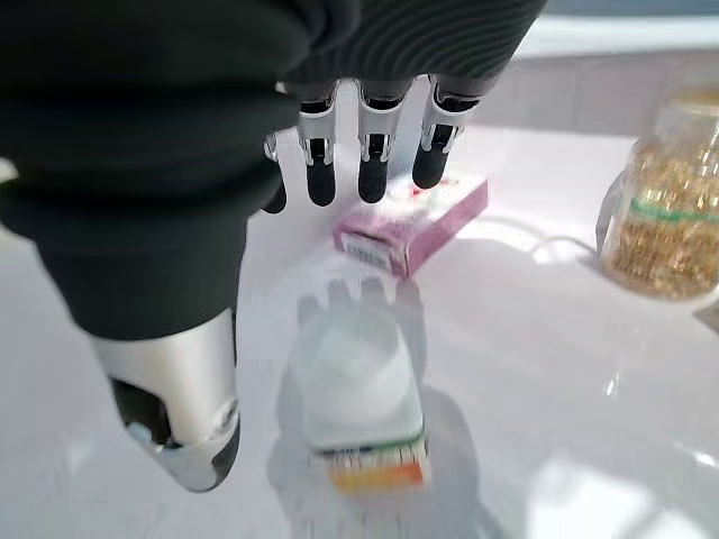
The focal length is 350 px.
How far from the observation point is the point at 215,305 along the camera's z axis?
0.194 feet

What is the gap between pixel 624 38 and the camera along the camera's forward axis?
0.129m

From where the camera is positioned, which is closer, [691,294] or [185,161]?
[185,161]

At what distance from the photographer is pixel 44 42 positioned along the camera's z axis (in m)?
0.036

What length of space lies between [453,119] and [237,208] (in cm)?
8.9

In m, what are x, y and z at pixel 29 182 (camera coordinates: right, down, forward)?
(-0.040, -0.011, 0.042)

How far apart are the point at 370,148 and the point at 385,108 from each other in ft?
0.056

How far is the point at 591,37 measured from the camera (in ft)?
0.447

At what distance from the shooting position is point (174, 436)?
0.068 m

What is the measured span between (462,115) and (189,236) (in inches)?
3.80

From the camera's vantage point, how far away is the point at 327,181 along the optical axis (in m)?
0.146

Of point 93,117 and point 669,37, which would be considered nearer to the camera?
point 93,117

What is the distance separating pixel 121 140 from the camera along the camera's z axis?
0.041 meters

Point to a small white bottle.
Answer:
(357, 382)

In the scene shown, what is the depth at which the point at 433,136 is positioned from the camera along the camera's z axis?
12.1 centimetres

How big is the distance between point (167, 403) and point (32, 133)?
4.7cm

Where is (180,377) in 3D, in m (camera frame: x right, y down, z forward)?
(-0.031, 0.019, 0.061)
